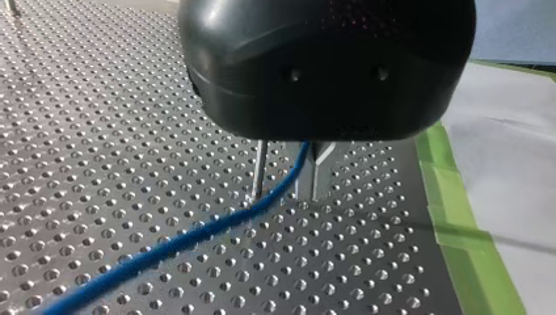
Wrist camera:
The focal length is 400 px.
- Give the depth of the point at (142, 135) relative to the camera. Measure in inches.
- ~15.1 in
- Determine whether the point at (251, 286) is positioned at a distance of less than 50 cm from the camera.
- Yes
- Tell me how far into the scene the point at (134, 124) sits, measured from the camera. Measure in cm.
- ~39.6 cm
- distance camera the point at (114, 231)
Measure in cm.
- ~29.0 cm
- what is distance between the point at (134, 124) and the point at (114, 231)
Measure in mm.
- ~141 mm
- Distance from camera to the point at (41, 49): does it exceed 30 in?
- No
